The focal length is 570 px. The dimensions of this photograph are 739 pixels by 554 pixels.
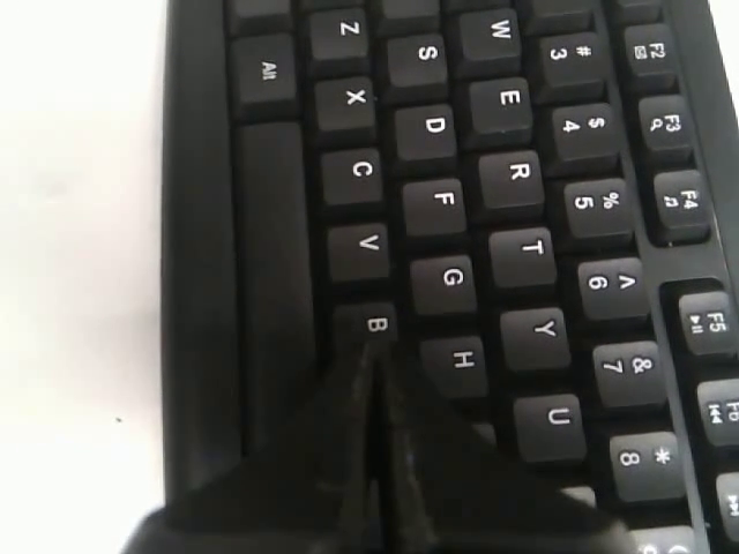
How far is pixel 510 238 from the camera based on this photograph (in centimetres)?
13.6

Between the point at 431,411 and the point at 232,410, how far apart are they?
0.064 m

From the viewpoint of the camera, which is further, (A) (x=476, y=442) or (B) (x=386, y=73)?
(B) (x=386, y=73)

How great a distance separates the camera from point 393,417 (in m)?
0.084

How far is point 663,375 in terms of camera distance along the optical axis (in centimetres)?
12.8

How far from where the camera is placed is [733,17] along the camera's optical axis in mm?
164

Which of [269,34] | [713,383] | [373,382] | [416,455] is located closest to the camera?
[416,455]

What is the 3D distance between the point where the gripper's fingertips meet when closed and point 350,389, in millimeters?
30

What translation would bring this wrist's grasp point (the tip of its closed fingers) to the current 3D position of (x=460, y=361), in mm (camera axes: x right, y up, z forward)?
(19, 9, 11)

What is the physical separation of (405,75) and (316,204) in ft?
0.133

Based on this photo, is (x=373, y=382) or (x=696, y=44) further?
(x=696, y=44)

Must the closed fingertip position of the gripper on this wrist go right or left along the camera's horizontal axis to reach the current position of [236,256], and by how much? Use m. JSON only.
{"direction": "left", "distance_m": 0.035}

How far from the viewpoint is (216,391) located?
0.135 m

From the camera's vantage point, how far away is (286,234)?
0.139m

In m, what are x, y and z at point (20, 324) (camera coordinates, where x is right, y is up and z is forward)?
(-0.095, -0.019, 0.156)

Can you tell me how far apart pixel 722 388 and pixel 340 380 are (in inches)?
3.50

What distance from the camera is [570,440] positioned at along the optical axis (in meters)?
0.126

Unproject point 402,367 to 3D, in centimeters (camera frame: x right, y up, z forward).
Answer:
(0.6, -2.0, 10.1)

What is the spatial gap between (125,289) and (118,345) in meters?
0.015

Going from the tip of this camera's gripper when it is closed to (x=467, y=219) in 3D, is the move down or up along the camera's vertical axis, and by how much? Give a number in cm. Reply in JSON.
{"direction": "up", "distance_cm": 4.2}

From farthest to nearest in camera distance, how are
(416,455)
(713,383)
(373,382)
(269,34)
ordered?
(269,34)
(713,383)
(373,382)
(416,455)

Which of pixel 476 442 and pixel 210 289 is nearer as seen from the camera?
pixel 476 442

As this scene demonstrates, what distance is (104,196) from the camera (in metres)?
0.162

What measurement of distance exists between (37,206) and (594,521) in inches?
6.40

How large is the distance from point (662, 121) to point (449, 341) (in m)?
0.075

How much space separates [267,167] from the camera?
143 millimetres

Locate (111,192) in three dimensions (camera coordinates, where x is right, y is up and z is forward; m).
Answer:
(-0.073, 0.018, 0.162)
